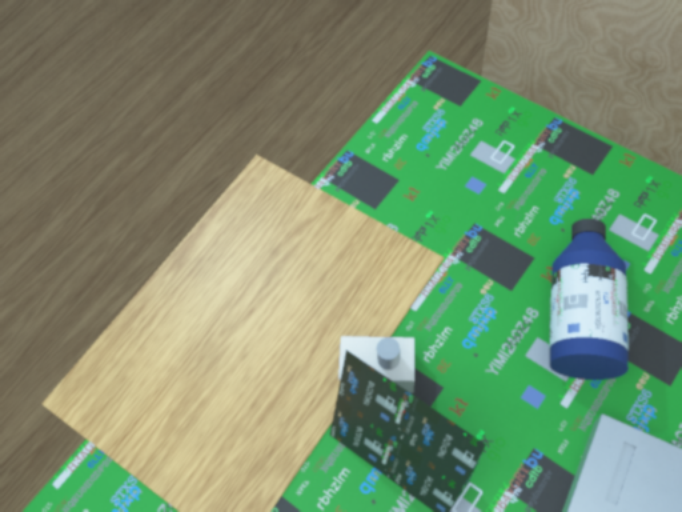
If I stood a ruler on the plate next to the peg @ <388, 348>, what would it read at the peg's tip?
About 2.7 centimeters
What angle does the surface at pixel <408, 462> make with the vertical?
About 17 degrees
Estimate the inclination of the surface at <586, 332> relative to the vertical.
About 75 degrees
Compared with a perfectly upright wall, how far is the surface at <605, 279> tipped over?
About 77 degrees
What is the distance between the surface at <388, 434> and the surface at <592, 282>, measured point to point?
About 21.5 centimeters
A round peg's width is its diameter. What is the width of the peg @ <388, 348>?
About 1.9 centimeters
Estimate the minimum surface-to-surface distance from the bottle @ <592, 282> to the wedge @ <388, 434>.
About 11.5 centimeters
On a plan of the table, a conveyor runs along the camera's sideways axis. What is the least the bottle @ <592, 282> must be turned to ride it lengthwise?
About 81 degrees
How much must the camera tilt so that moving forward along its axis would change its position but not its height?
About 62 degrees
